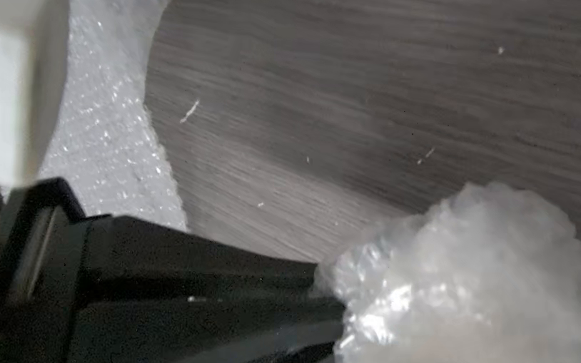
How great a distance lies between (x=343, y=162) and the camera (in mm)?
193

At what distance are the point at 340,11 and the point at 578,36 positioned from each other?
0.276ft

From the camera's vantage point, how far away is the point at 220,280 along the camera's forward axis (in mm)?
136

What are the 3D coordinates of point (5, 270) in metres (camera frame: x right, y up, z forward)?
(-0.068, -0.021, 0.137)

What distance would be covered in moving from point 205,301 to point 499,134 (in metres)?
0.095

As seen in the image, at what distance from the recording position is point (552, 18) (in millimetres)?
119

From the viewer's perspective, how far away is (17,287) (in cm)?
13.4

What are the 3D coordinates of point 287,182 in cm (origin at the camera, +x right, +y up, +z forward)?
(0.0, -0.1, 22.3)

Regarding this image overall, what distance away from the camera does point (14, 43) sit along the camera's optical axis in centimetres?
7.2

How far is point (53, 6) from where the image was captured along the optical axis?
85 mm

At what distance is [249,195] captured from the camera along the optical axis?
246mm

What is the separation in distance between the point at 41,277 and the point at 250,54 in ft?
0.388

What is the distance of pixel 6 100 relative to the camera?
0.075m

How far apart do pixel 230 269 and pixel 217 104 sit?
0.123 m

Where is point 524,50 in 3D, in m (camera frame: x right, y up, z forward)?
(0.066, 0.035, 0.126)

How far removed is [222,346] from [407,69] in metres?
0.098

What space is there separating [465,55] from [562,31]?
0.030 meters

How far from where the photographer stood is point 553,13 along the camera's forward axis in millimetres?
118
